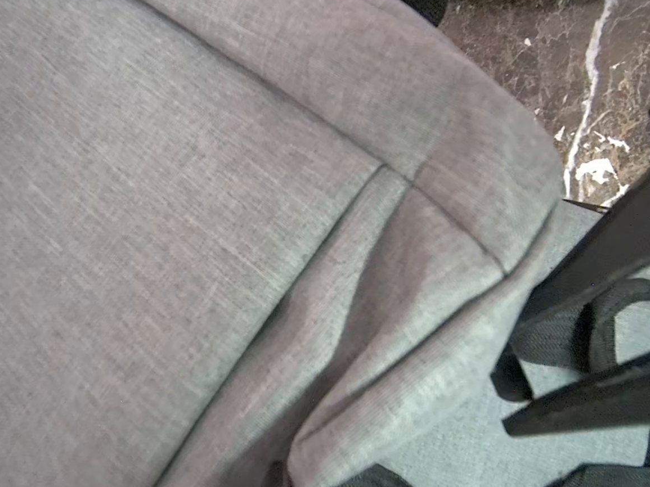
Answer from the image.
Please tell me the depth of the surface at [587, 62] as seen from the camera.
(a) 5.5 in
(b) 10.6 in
(b) 10.6 in

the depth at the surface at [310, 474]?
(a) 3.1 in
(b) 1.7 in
(a) 3.1 in

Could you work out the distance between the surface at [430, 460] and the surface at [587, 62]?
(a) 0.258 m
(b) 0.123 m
(a) 0.258 m

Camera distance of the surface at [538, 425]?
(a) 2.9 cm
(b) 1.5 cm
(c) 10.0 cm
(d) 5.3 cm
(c) 10.0 cm

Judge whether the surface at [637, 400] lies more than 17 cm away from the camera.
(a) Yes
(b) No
(b) No

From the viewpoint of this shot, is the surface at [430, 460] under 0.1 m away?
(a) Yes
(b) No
(b) No

